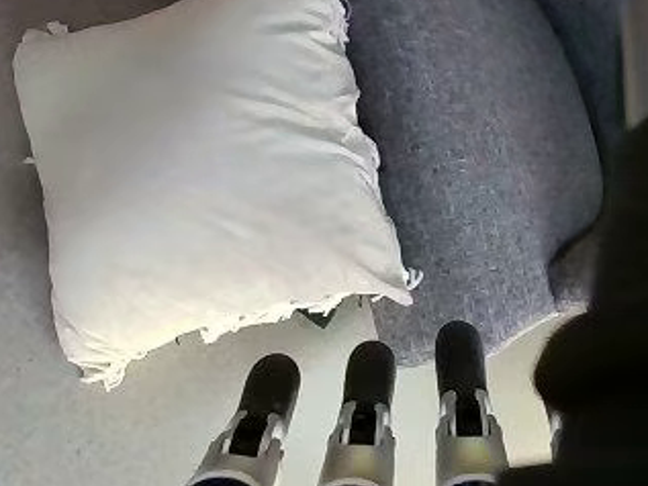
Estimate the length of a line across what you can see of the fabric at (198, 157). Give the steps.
Physical span ≈ 33.2 cm
Endpoints: (164, 9), (238, 327)
Apparent span = √((238 - 164)² + (327 - 9)²) = 326 px
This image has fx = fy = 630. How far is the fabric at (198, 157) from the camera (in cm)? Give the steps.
Distance from the camera = focal length · physical span / apparent span = 630 · 33.2 / 326 = 64.2 cm
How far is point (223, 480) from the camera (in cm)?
9.9
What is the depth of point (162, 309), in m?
0.604
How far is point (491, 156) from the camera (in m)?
0.713
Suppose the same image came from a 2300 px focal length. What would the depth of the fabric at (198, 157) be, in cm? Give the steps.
Distance from the camera = focal length · physical span / apparent span = 2300 · 33.2 / 326 = 234.2 cm
